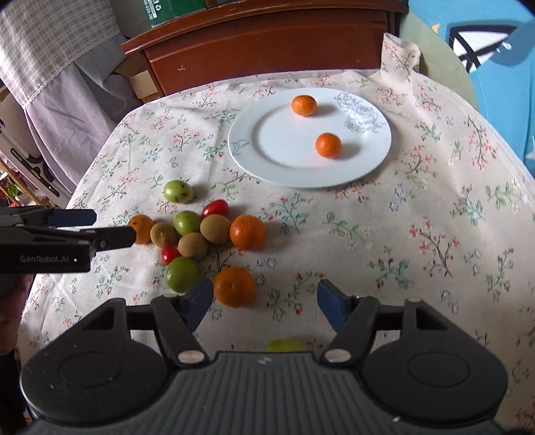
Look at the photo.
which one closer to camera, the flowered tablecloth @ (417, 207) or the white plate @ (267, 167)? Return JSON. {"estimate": "flowered tablecloth"}
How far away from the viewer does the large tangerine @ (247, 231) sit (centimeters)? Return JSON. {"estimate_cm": 21.0}
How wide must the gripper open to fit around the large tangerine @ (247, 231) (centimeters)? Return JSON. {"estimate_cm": 3.3}
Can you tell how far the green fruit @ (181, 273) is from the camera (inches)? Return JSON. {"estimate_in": 7.9}
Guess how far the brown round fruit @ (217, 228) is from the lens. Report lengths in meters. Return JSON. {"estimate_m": 0.222}
